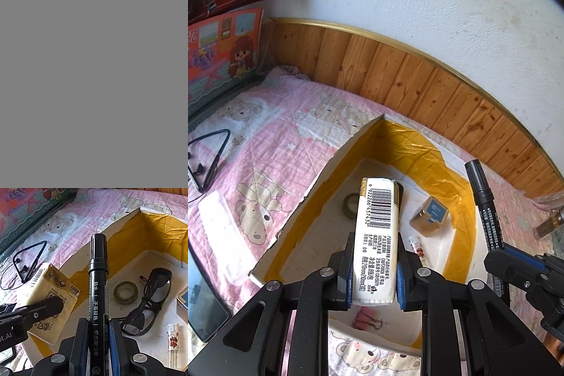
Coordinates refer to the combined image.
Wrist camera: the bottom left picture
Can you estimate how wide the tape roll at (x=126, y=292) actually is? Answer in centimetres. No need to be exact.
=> 5 cm
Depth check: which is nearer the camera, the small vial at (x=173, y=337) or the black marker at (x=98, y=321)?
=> The black marker
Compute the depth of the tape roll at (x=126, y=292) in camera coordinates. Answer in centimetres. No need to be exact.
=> 35 cm
